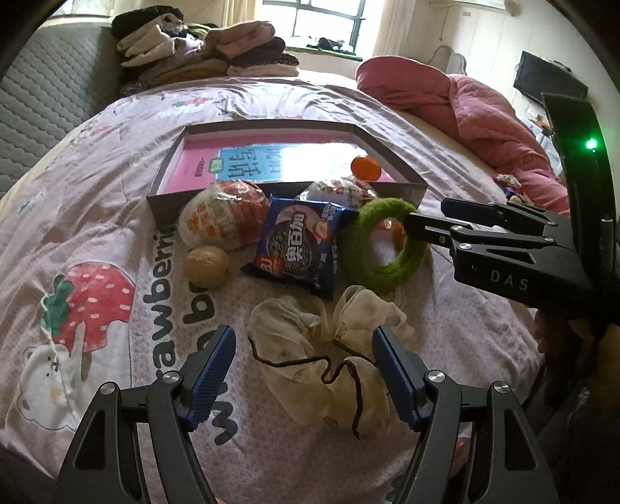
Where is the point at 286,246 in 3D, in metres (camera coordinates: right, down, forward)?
(-0.013, -0.013, 0.160)

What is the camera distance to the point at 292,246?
0.521ft

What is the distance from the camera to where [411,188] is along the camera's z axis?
244mm

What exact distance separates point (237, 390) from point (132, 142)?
17.89 inches

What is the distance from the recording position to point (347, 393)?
10.2 cm

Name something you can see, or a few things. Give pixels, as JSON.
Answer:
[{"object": "cream mesh bag", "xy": [329, 361]}]

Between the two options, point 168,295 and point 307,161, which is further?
point 307,161

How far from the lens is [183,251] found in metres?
0.180

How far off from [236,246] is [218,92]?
2.166 ft

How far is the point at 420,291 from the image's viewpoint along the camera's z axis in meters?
0.187

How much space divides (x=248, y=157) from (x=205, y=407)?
0.303 meters

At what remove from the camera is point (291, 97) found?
554 millimetres

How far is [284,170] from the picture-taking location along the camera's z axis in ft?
0.907

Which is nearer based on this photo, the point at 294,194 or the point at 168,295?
the point at 168,295

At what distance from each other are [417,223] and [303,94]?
650mm

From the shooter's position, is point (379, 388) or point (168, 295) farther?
point (168, 295)

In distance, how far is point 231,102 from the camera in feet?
1.569

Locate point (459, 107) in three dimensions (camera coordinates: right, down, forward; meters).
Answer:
(0.520, -0.537, 0.555)
